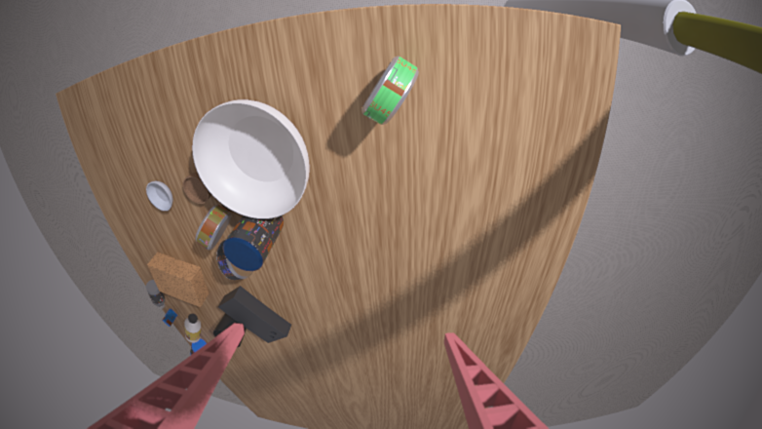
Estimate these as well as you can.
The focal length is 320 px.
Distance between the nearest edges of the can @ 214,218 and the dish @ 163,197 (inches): 3.8
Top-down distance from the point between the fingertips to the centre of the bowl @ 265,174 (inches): 9.1
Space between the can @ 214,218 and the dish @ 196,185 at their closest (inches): 0.8
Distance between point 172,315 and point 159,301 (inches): 4.2
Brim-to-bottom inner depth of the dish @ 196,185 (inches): 0.4
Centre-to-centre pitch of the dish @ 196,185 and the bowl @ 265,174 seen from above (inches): 7.0
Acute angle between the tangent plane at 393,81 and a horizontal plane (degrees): 29
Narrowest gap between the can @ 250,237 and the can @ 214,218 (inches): 1.1
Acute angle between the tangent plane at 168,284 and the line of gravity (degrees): 90
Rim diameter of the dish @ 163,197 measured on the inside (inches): 2.6
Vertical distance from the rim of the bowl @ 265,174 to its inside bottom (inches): 2.1
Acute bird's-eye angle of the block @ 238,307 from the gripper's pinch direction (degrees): 48
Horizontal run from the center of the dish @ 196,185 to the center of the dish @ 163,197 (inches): 4.3
